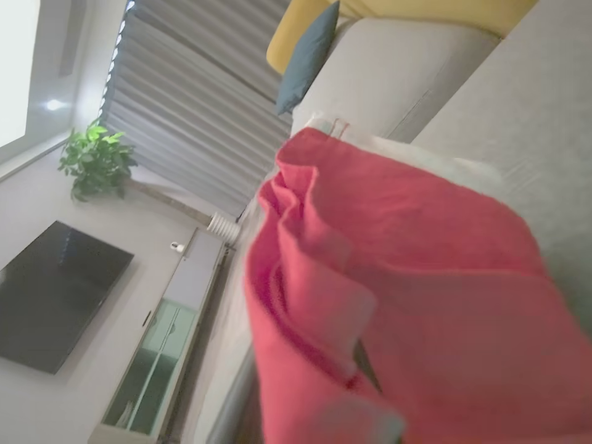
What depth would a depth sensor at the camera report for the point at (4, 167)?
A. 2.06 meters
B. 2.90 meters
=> B.
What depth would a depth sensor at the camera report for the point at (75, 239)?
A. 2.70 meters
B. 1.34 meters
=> A.
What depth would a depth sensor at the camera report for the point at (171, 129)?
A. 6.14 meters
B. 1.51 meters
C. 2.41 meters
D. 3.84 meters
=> D.
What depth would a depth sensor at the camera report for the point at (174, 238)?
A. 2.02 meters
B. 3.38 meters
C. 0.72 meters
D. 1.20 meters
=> B.
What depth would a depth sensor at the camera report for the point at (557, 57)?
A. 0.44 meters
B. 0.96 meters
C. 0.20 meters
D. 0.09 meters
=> C.
